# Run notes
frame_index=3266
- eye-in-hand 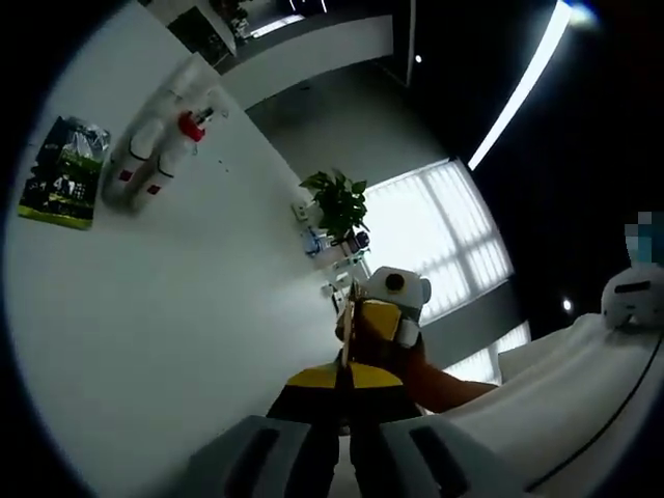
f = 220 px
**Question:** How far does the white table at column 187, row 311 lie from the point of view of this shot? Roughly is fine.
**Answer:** Around 0.2 m.

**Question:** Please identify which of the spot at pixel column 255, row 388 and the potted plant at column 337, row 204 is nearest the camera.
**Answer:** It looks like the spot at pixel column 255, row 388 is nearer.

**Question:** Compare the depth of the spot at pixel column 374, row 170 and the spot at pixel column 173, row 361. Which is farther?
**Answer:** The spot at pixel column 374, row 170 is farther.

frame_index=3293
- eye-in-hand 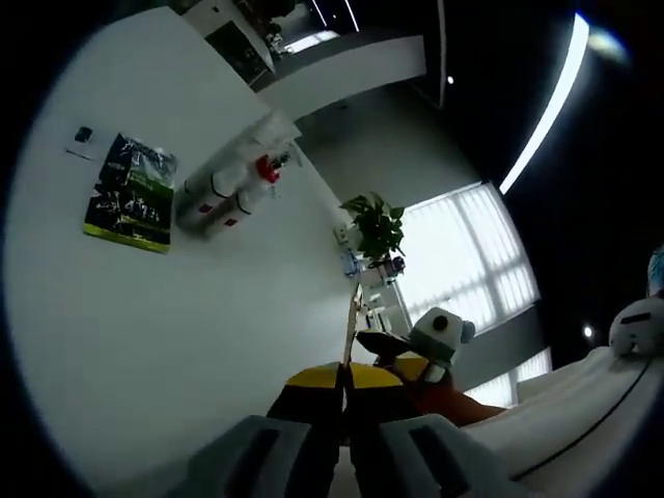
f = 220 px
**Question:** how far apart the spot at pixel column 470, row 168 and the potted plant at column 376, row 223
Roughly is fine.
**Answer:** Roughly 2.3 m.

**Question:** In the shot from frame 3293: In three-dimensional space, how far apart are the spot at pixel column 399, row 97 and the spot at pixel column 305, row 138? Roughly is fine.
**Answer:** Close to 1.7 m.

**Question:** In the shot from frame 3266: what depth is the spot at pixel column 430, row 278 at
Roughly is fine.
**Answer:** It's about 2.4 m away.

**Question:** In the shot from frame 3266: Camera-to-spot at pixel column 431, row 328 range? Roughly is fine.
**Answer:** About 2.3 m.

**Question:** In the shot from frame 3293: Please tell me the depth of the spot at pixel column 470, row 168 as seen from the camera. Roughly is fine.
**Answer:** 2.4 m.

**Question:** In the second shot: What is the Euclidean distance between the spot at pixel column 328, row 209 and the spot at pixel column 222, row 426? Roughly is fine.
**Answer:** Roughly 1.1 m.

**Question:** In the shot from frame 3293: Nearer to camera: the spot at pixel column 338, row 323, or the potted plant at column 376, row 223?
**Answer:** The spot at pixel column 338, row 323 is in front.

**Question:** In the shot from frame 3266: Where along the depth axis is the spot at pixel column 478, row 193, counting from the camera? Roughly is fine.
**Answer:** Roughly 2.3 m from the viewpoint.

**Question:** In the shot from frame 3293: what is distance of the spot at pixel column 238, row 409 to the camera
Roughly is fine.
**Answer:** Roughly 0.2 m.

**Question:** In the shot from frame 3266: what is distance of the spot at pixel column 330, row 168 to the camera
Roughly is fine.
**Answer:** Looks like 2.5 m.

